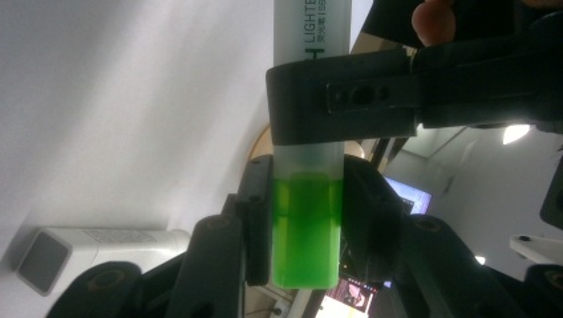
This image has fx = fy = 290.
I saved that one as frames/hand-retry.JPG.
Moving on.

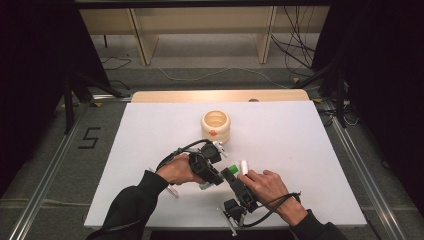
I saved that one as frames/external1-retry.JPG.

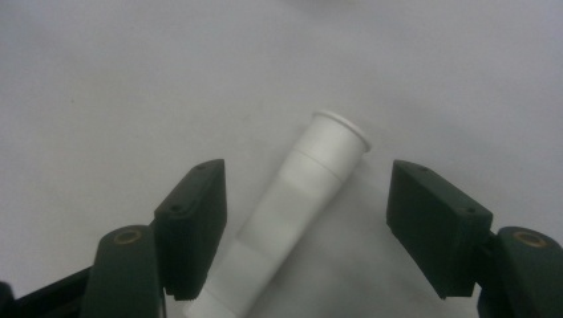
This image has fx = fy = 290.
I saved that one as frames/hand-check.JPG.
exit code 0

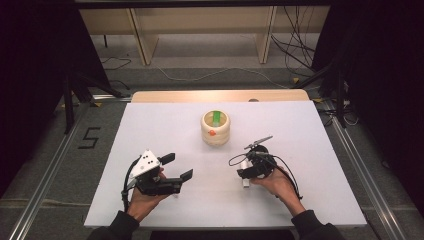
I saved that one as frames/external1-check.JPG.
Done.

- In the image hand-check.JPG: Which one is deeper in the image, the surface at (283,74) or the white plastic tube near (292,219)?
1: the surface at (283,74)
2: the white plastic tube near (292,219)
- 1
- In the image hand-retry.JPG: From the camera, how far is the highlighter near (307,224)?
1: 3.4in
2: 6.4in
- 1
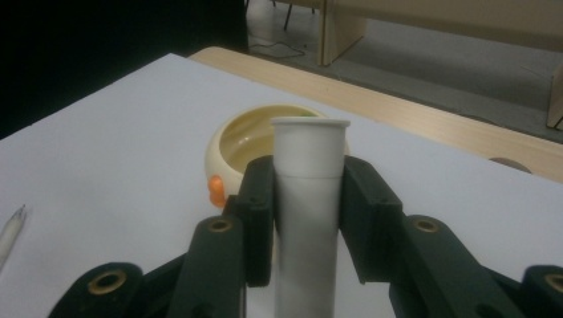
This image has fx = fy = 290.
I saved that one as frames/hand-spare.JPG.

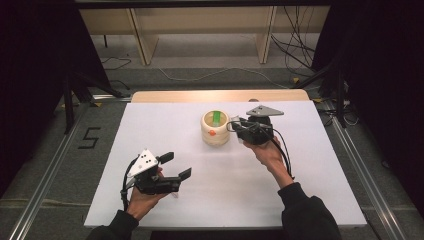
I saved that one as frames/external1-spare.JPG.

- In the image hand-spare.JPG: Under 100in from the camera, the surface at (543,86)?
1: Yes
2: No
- 1
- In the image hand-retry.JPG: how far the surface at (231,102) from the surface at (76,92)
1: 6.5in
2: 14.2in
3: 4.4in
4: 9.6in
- 3
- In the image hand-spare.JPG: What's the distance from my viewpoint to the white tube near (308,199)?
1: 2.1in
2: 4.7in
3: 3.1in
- 3
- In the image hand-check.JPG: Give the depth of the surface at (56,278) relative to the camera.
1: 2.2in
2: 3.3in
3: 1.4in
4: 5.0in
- 4
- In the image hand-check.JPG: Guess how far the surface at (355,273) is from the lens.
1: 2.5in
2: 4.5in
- 2
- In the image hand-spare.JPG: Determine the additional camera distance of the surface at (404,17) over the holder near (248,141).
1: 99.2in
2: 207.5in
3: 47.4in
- 3
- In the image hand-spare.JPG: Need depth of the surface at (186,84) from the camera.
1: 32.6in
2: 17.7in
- 2
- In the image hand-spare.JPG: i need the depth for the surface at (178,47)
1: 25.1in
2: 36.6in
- 2
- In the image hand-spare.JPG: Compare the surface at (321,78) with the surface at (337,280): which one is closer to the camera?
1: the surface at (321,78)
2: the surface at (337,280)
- 2
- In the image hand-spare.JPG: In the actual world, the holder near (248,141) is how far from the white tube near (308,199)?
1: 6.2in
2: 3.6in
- 1
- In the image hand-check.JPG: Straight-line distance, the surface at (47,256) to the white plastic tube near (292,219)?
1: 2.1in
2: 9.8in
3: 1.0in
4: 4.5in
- 4
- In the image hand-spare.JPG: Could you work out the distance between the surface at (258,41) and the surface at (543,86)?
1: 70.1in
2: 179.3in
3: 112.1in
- 1
